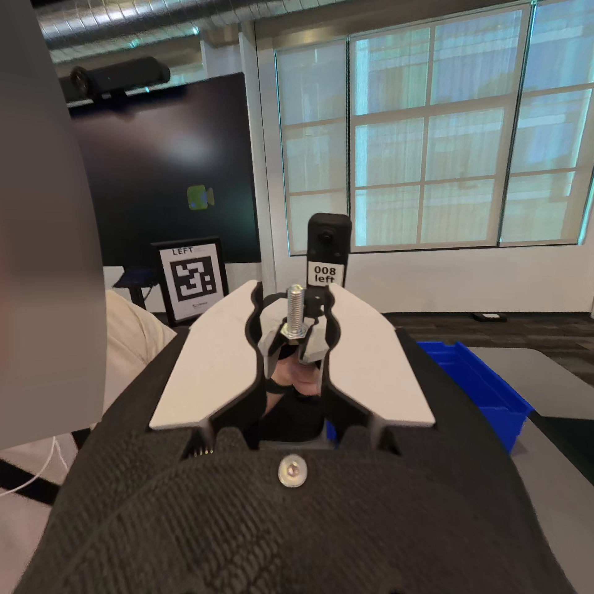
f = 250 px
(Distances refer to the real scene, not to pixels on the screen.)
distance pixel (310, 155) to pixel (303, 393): 298 centimeters
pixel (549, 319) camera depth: 261 centimeters
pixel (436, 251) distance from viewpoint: 269 centimeters
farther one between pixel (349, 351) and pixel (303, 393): pixel (303, 393)
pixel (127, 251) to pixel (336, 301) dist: 195 centimeters
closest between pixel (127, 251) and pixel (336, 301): pixel (336, 301)
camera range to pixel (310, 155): 273 centimeters
